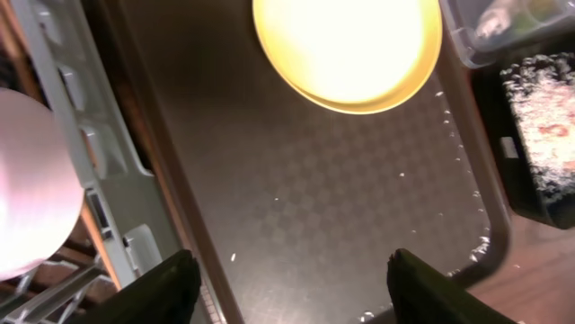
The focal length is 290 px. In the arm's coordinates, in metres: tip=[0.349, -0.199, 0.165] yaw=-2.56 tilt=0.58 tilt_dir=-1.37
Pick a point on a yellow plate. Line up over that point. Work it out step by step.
Yellow plate: pixel (352, 49)
Going straight down, the gripper lands at: (243, 215)
Offset right in the image ~ 0.101 m
Offset up in the image ~ 0.160 m
Image right, in the arm's axes = (cos(yaw), sin(yaw)) = (cos(-2.56), sin(-2.56)) = (-0.836, -0.549)
Image up, in the arm's axes = (-sin(yaw), cos(yaw)) = (0.549, -0.836)
Move = offset right * image right + offset up * image up = 0.101 * (-0.836, -0.549) + 0.160 * (0.549, -0.836) = (0.003, -0.189) m
Target = tip + move = (0.349, -0.199) + (0.003, -0.189) = (0.352, -0.388) m
Distance to move = sqrt(0.003**2 + (-0.189)**2) = 0.189 m
Lined up before the move (within 0.02 m)? 0.189 >= 0.02, so no
